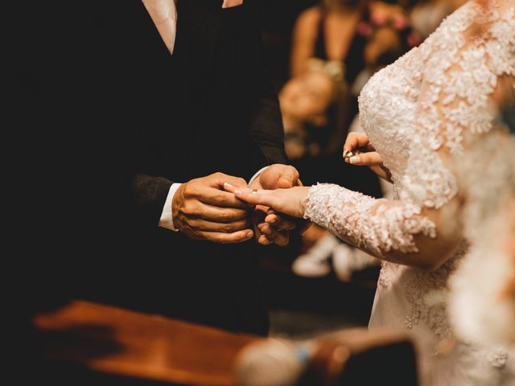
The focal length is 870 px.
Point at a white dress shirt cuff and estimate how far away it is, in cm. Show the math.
Location: (167, 210)
Edges: (166, 228), (173, 183)
Size in the image = √((173 − 166)² + (228 − 183)²) = 46 px
Physical size ≈ 7.8 cm
Depth = focal length × physical size ÷ size in the image = 870 × 7.8 ÷ 46 = 147.5 cm
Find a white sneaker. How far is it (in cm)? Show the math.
Location: (316, 258)
Edges: (299, 275), (336, 237)
Size in the image = √((336 − 299)² + (275 − 237)²) = 53 px
Physical size ≈ 16.9 cm
Depth = focal length × physical size ÷ size in the image = 870 × 16.9 ÷ 53 = 277.4 cm
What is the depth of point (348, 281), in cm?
271.1
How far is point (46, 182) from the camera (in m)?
1.395
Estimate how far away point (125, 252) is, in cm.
150.0
